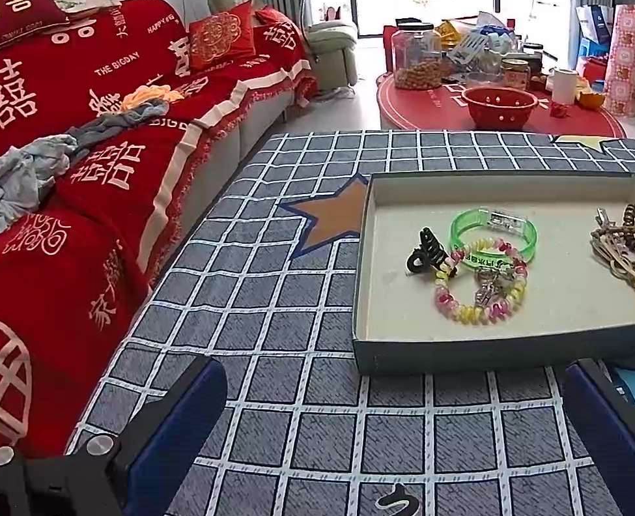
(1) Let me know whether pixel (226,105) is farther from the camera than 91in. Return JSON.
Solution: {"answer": false}
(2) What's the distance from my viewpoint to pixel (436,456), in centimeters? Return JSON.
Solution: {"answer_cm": 19.3}
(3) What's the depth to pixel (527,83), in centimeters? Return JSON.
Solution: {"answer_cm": 103.5}
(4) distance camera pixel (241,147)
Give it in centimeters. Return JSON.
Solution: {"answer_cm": 161.2}
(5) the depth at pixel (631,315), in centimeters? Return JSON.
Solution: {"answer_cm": 22.7}
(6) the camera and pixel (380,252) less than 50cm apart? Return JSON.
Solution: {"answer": true}
